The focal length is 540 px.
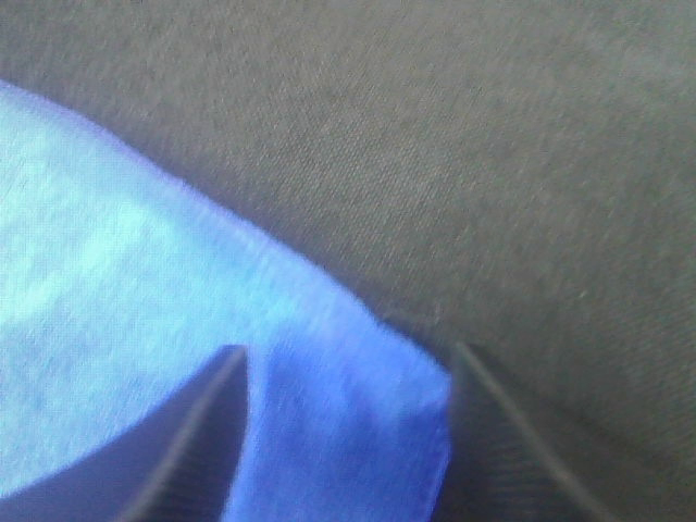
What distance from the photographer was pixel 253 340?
13.1 centimetres

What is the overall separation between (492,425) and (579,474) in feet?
0.08

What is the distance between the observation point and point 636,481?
7.0 cm

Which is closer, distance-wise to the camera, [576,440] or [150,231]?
[576,440]

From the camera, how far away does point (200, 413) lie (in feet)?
0.29

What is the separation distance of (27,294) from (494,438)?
11.6cm

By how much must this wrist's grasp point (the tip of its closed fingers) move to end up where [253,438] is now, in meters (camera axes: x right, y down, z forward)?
(-0.021, 0.012, 0.001)

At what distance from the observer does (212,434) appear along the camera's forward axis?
0.09m

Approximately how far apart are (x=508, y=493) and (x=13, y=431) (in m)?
0.11

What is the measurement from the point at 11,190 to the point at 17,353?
0.05 meters

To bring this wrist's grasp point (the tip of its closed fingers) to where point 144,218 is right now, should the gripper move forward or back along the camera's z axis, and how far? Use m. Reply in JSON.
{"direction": "forward", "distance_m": 0.029}

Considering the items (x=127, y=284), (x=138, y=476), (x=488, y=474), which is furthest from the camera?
(x=127, y=284)

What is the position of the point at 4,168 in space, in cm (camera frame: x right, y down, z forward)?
(-9.5, -2.0, 15.1)

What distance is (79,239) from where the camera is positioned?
0.14 metres

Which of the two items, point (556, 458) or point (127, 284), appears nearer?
point (556, 458)

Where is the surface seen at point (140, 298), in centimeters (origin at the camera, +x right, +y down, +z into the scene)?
(-5.2, 1.4, 13.8)

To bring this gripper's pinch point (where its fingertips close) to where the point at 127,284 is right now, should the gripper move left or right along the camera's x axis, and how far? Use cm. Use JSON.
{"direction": "left", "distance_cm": 5.6}

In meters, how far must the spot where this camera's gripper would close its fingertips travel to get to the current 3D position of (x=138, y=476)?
0.06

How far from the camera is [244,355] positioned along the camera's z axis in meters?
0.11

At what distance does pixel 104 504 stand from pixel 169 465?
11 millimetres

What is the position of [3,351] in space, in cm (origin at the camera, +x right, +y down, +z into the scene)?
(-8.2, 2.6, 13.1)

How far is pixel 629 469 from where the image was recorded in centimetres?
7.4

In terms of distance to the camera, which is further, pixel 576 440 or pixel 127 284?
pixel 127 284

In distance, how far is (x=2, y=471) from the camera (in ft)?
0.40

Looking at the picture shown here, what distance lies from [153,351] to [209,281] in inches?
0.84

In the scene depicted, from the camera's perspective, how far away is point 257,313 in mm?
134

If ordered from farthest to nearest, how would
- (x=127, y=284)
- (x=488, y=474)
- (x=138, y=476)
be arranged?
(x=127, y=284), (x=488, y=474), (x=138, y=476)
